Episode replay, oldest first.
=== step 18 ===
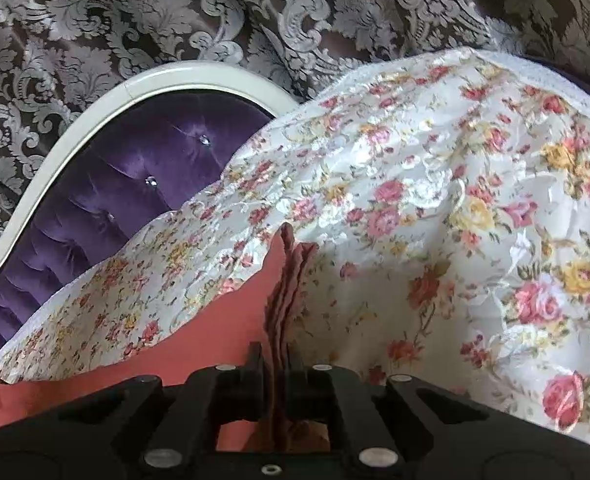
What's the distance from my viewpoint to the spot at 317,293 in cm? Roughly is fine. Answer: 25 cm
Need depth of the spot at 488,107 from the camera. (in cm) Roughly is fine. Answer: 27 cm
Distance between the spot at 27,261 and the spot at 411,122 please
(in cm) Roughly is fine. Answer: 68 cm
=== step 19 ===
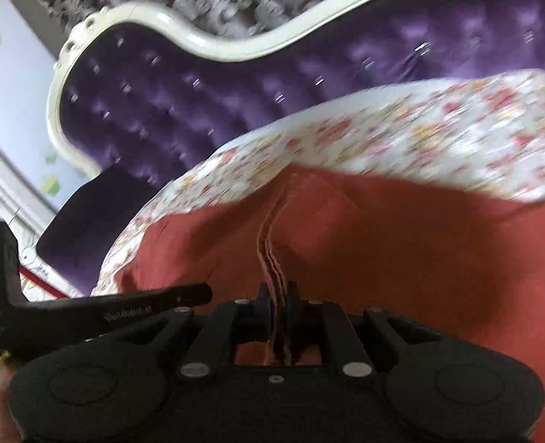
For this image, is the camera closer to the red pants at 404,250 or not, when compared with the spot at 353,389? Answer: no
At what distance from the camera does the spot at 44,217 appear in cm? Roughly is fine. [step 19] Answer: 63 cm
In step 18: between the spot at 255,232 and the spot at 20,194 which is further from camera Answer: the spot at 20,194
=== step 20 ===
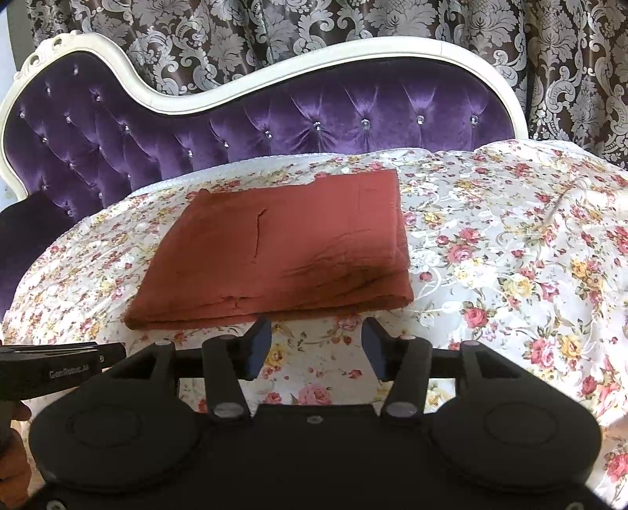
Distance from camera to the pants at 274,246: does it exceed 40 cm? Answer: no
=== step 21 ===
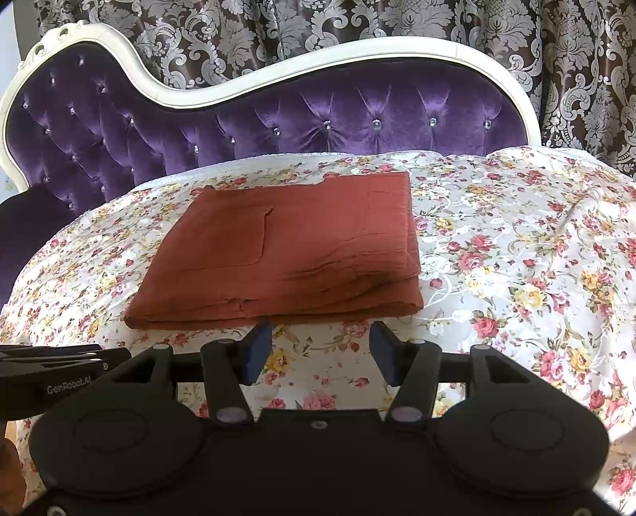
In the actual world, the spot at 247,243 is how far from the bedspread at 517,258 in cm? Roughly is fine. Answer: 28 cm
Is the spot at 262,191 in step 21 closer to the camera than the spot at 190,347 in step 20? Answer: no
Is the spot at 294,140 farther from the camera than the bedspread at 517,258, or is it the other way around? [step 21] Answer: the spot at 294,140
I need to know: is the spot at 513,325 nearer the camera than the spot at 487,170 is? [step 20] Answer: yes
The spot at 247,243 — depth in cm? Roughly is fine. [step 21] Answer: 30 cm
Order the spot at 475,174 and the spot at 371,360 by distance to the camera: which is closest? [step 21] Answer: the spot at 371,360
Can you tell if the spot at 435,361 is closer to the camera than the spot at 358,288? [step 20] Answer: yes
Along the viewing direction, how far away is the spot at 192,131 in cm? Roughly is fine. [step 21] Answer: 55 cm
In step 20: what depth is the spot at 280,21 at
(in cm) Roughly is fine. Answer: 41 cm
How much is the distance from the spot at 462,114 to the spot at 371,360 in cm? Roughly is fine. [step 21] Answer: 43 cm
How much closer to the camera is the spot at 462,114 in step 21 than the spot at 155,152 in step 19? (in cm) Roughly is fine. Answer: 23 cm
